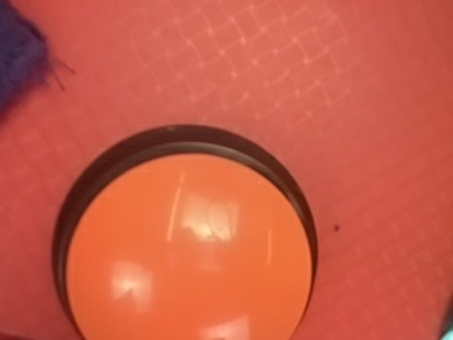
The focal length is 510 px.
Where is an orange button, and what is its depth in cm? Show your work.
Location: (188, 259)
Opposite edges: (85, 210), (292, 334)
Apparent span = √((292 - 85)² + (334 - 210)²) = 241 px
Actual span ≈ 6.8 cm
Depth = focal length × actual span / apparent span = 510 × 6.8 / 241 = 14.4 cm
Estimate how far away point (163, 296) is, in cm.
13.7
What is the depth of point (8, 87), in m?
0.14
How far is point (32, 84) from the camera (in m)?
0.15
